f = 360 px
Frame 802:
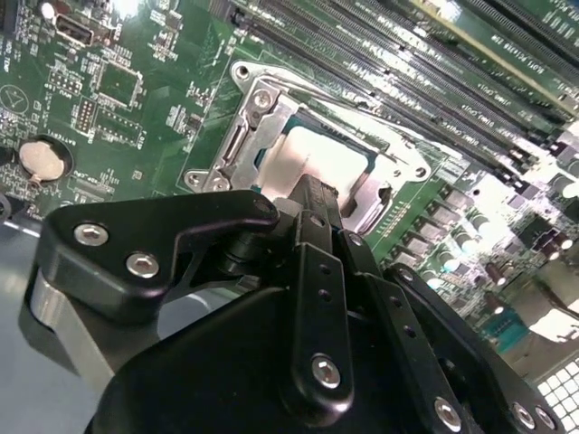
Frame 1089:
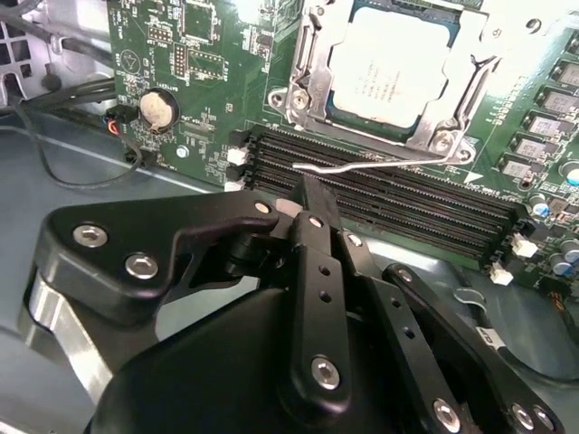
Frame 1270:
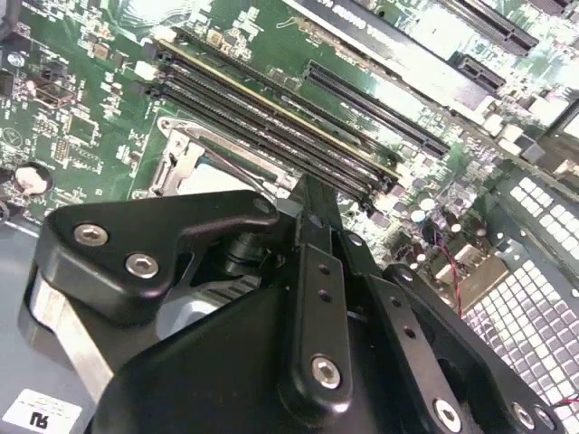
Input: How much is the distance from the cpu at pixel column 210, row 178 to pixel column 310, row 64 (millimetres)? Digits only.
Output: 89
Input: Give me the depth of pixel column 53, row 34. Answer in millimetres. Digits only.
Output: 194
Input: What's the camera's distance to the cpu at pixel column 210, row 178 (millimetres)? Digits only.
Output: 222
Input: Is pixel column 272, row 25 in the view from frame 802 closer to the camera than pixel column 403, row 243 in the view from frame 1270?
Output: Yes.
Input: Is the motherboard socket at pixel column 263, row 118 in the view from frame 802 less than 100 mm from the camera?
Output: No.
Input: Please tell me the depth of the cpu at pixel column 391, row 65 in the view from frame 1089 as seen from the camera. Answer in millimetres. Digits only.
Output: 152
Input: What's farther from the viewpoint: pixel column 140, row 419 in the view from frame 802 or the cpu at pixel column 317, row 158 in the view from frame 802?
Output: cpu at pixel column 317, row 158 in the view from frame 802
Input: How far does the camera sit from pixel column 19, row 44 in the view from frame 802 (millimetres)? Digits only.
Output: 148
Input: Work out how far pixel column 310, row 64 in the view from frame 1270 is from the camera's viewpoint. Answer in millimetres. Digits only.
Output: 186
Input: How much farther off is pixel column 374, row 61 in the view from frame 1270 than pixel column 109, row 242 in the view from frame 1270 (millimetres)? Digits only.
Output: 52
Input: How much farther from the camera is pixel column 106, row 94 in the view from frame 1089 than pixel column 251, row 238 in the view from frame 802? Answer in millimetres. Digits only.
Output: 110
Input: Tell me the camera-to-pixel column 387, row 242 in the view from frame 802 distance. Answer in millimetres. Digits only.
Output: 195
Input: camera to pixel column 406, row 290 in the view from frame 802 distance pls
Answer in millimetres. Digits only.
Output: 114
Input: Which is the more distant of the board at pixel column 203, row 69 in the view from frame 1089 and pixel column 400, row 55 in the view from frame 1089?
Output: board at pixel column 203, row 69 in the view from frame 1089
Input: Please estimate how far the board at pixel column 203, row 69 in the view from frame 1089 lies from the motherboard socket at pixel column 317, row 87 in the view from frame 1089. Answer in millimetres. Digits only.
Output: 62
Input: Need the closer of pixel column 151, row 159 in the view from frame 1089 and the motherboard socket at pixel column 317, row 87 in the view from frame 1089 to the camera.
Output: motherboard socket at pixel column 317, row 87 in the view from frame 1089
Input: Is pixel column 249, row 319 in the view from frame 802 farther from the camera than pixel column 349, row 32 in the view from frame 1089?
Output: No.
